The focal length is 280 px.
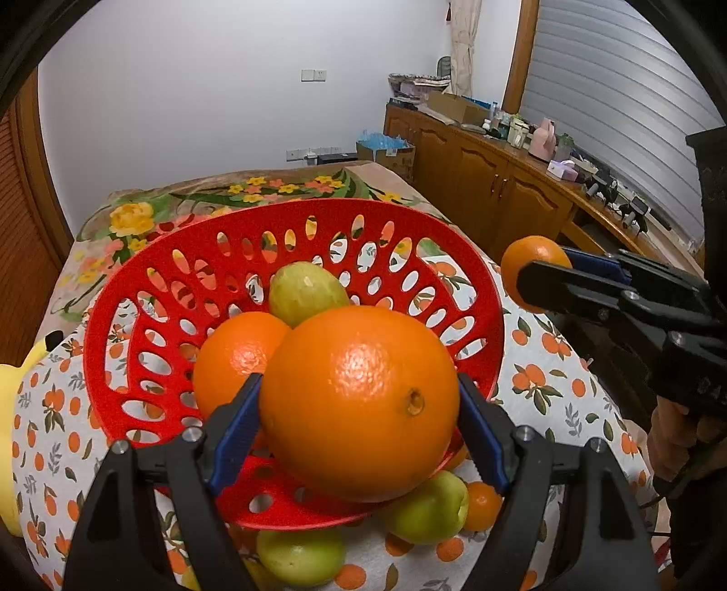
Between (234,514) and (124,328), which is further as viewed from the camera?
(124,328)

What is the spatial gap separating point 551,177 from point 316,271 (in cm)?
126.5

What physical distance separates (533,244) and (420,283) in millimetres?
109

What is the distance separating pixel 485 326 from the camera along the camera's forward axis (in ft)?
0.484

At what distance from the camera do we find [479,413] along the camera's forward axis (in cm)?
8.3

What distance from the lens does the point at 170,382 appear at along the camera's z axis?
14.8 cm

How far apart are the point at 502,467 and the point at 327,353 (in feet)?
0.204

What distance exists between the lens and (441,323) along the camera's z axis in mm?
184

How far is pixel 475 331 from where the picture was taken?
0.155m

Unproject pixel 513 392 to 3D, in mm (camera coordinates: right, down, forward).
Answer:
(140, 83, 220)

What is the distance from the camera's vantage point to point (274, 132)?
63.57 inches

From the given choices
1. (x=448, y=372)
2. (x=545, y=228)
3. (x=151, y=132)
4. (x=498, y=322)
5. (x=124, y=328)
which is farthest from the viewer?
(x=151, y=132)

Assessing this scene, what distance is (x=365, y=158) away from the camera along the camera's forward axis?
1.659 metres

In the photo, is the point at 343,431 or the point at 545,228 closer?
the point at 343,431

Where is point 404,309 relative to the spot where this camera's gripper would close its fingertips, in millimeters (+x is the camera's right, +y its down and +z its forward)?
(34, -29, 85)

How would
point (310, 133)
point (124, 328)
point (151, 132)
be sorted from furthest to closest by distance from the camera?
1. point (310, 133)
2. point (151, 132)
3. point (124, 328)

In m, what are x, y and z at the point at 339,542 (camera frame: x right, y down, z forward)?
(-0.012, 0.132, 0.111)

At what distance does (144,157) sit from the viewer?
1.240 metres

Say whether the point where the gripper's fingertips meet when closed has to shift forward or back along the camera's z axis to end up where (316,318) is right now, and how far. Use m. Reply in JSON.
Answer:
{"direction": "back", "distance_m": 0.032}

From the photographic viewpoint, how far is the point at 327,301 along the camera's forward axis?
201 mm

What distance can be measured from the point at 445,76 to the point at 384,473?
92.45 inches

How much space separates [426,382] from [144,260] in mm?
200

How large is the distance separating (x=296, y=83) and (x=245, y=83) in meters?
0.340

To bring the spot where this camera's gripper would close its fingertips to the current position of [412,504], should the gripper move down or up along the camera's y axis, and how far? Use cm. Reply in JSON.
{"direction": "down", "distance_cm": 7.3}

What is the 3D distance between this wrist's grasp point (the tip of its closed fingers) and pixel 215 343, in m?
0.085

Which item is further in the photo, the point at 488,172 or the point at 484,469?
the point at 488,172

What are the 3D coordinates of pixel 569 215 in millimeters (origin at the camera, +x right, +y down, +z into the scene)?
(879, -367, 893)
